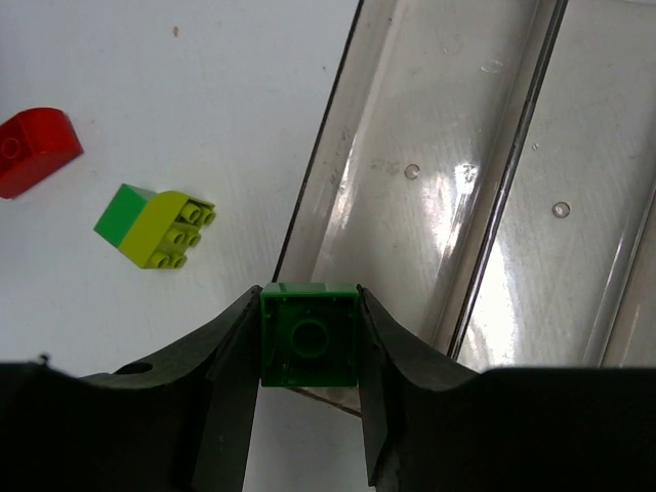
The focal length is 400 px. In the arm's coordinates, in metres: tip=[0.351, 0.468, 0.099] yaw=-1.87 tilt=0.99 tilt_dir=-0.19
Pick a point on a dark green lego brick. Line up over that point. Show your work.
Dark green lego brick: at (310, 346)
Where the gripper would land: (311, 296)
Offset right in the picture ≈ 0.003 m
Offset up in the picture ≈ -0.017 m
Picture right, in the arm's axes = (cos(yaw), sin(yaw)) = (cos(-1.87), sin(-1.87)) = (-0.295, -0.956)
Picture up, in the arm's axes = (-sin(yaw), cos(yaw)) = (0.956, -0.295)
Move = offset right * picture right + offset up * picture up = 0.003 * (-0.295, -0.956) + (-0.017) * (0.956, -0.295) = (-0.017, 0.002) m
New position = tip + move = (0.351, 0.468) + (-0.017, 0.002) = (0.334, 0.470) m
Length of the move = sqrt((-0.017)^2 + 0.002^2) = 0.017 m
Already lined up (within 0.02 m)? 0.017 < 0.02, so yes
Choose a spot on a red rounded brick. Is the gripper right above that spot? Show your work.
Red rounded brick: at (36, 150)
Where the gripper would land: (311, 296)
Offset right in the picture ≈ -0.184 m
Offset up in the picture ≈ 0.084 m
Picture right, in the arm's axes = (cos(yaw), sin(yaw)) = (cos(-1.87), sin(-1.87)) = (-0.295, -0.956)
Picture up, in the arm's axes = (-sin(yaw), cos(yaw)) = (0.956, -0.295)
Move = offset right * picture right + offset up * picture up = -0.184 * (-0.295, -0.956) + 0.084 * (0.956, -0.295) = (0.135, 0.151) m
New position = tip + move = (0.351, 0.468) + (0.135, 0.151) = (0.486, 0.619) m
Length of the move = sqrt(0.135^2 + 0.151^2) = 0.203 m
Lined up (within 0.02 m)? 0.203 >= 0.02, so no
